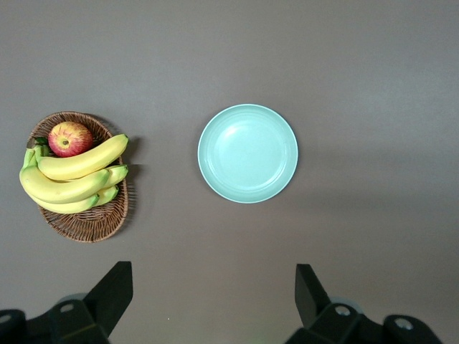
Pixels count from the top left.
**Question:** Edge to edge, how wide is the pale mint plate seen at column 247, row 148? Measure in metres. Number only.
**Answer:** 0.20

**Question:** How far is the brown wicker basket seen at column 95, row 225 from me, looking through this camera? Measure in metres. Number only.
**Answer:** 0.62

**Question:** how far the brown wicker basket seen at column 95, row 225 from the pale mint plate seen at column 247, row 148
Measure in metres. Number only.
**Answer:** 0.38

